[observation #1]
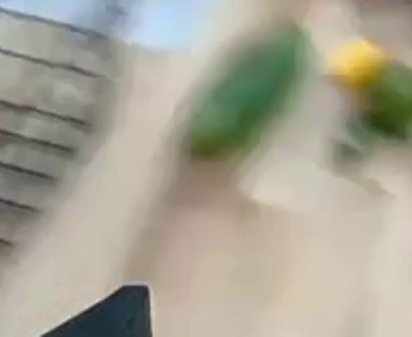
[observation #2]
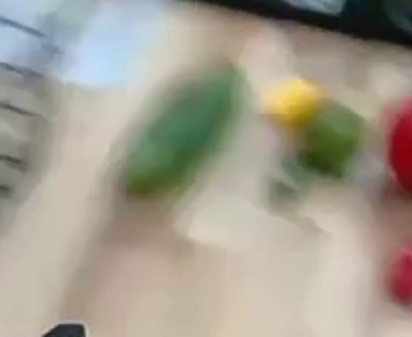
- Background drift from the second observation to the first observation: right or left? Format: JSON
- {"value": "right"}
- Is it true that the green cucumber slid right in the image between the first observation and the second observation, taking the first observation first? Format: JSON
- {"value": "no"}
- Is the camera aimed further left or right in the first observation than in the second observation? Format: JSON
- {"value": "left"}
